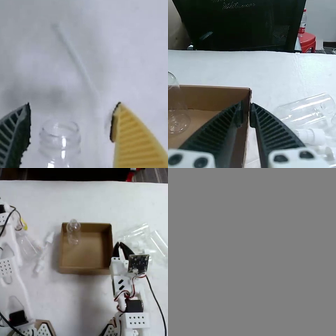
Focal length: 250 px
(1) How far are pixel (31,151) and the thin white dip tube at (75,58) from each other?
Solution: 5.4cm
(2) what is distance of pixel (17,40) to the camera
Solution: 11.3cm
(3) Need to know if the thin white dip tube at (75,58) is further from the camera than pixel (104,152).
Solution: no
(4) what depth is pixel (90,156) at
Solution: 14.0cm
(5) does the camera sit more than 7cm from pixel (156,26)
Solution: yes
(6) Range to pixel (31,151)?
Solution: 13.2cm
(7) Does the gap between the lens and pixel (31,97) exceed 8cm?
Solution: yes
